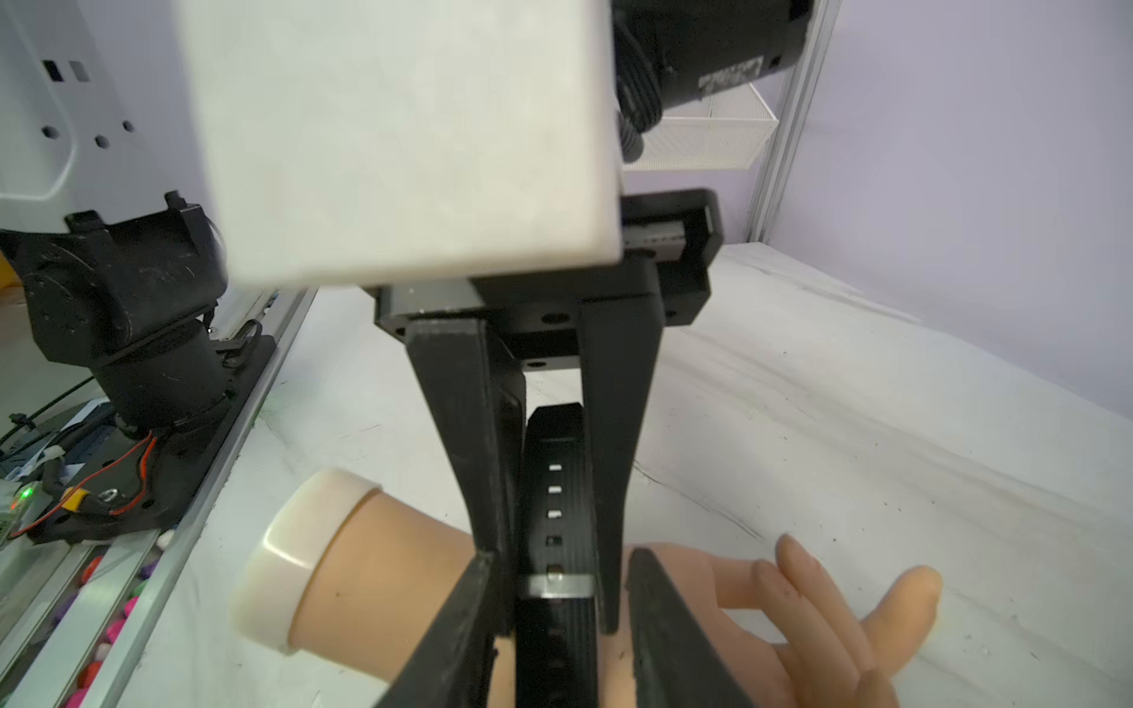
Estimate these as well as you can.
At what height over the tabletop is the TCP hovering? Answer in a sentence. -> The fingertips are 0.123m off the tabletop.
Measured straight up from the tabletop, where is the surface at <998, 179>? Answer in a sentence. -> The surface at <998, 179> is 0.149m above the tabletop.
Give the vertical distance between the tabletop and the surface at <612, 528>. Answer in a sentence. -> Relative to the tabletop, the height of the surface at <612, 528> is 0.130m.
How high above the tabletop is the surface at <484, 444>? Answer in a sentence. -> Measured up from the tabletop, the surface at <484, 444> is at 0.145m.
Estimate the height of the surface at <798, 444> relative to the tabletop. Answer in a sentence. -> Measured up from the tabletop, the surface at <798, 444> is at 0.000m.
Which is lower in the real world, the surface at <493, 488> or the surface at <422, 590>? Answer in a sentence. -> The one that's lower is the surface at <422, 590>.
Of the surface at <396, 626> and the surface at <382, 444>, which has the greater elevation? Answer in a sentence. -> Of the surface at <396, 626> and the surface at <382, 444>, the surface at <396, 626> is higher.
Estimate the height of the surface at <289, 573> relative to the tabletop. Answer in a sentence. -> The surface at <289, 573> is 0.108m above the tabletop.
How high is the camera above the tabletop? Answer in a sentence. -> The camera is 0.216m above the tabletop.
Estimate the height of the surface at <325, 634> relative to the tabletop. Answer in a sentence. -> The surface at <325, 634> is 0.094m above the tabletop.
